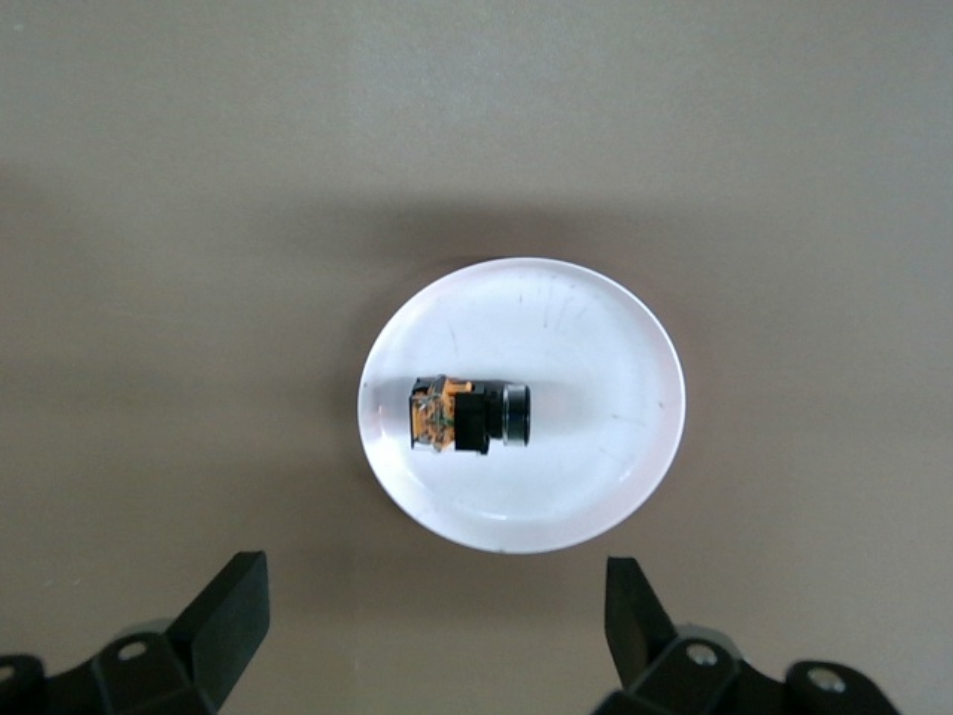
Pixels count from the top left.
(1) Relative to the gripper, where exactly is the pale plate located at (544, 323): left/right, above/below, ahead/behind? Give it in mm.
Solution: right 49, up 61 and forward 172
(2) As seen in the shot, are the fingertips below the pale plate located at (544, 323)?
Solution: yes
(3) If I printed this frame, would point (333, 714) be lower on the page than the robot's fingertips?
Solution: yes
